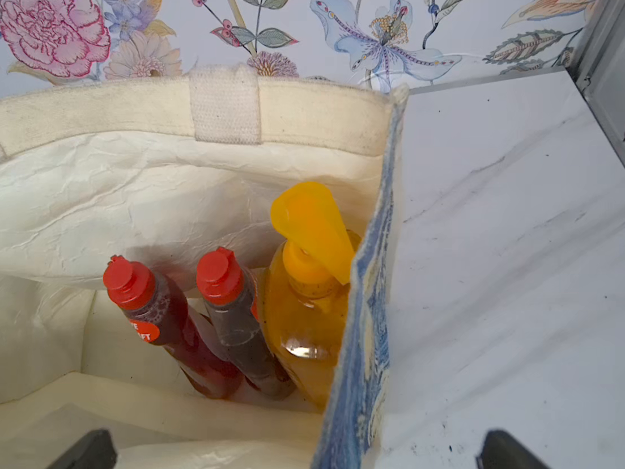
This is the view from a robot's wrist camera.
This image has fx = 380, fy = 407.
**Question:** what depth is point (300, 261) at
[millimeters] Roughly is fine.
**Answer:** 210 mm

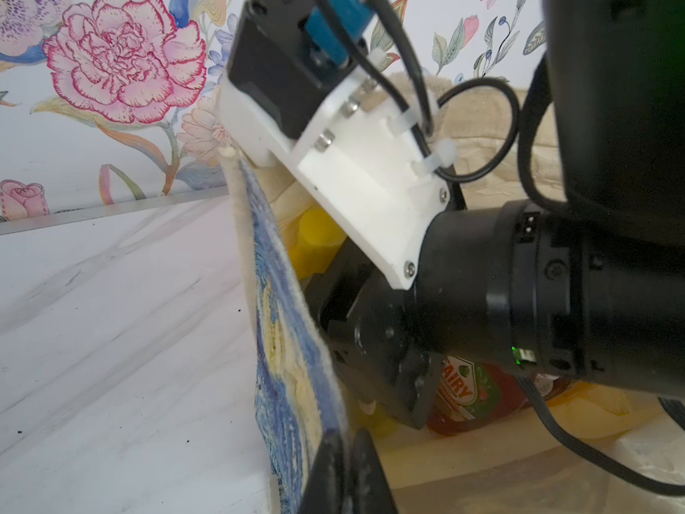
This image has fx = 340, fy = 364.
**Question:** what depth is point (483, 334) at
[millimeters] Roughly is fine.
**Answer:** 121 mm

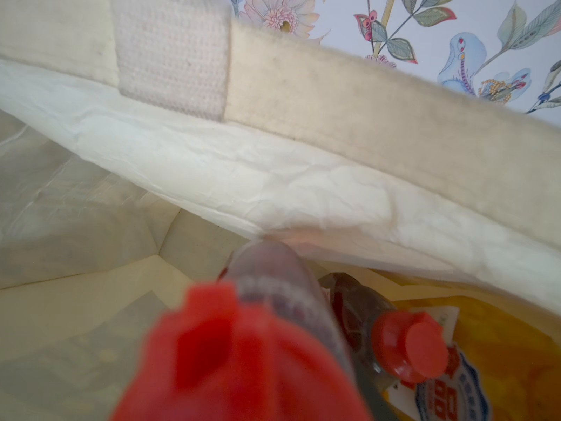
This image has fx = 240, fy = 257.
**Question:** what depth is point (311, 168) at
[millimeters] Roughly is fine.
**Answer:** 82 mm

